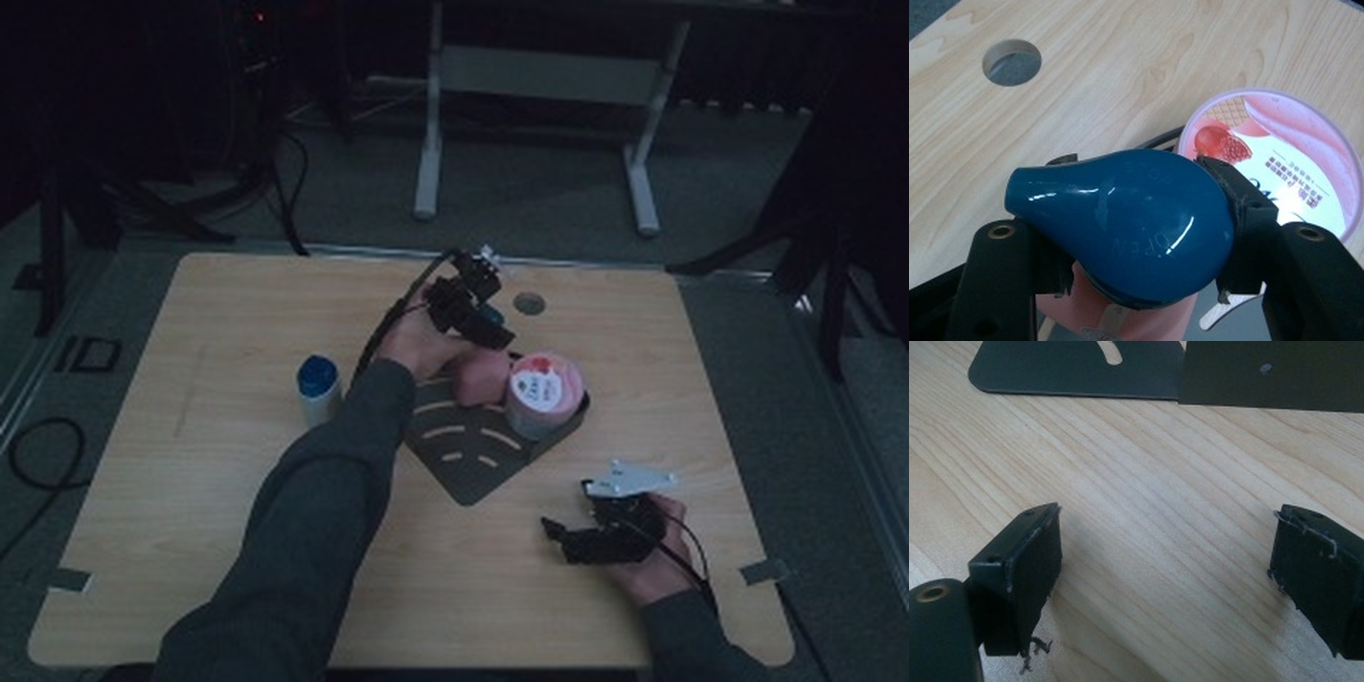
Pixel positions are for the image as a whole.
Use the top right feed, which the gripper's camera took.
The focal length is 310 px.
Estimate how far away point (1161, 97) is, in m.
0.26
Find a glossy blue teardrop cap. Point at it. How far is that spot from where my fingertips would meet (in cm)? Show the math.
Where the fingertips would meet: pixel (1134, 191), depth ≈ 11.4 cm
Glossy blue teardrop cap: pixel (1127, 219), depth ≈ 7.4 cm
Ahead = object depth - fingertip depth = 7.4 - 11.4 = -4.0 cm
Right of the fingertips ≈ -0.5 cm
Down from the fingertips ≈ 0.4 cm
Straight-line distance = √(ahead² + right² + down²) = √((-4.0)² + (-0.5)² + 0.4²) = 4.1 cm
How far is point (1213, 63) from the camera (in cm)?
27.0
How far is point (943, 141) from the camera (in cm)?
23.5
